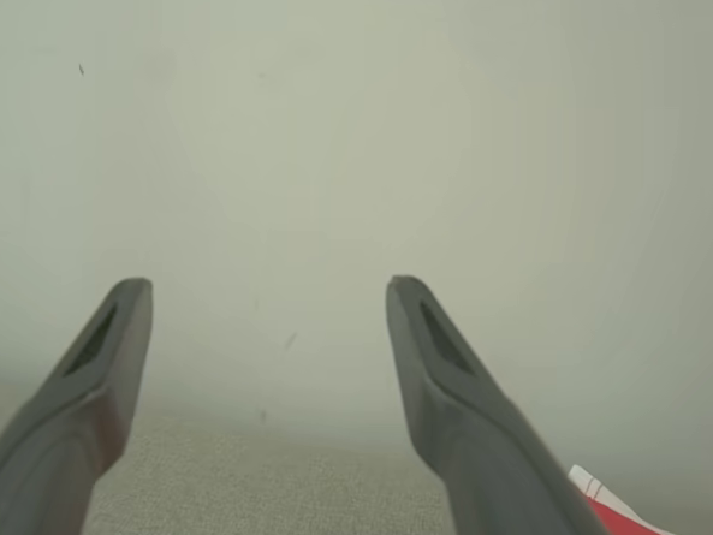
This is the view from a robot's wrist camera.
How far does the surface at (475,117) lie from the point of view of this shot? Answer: 43.4 cm or so.
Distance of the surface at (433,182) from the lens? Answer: Somewhere near 45.5 cm.
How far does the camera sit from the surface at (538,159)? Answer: It's roughly 43.4 cm from the lens.
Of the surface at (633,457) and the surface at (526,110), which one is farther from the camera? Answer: The surface at (633,457) is the farther one.
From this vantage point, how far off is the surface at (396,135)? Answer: Maybe 44.9 cm.
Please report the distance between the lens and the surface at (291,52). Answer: It's 43.9 cm away.
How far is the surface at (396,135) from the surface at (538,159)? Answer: It's about 10.2 cm.
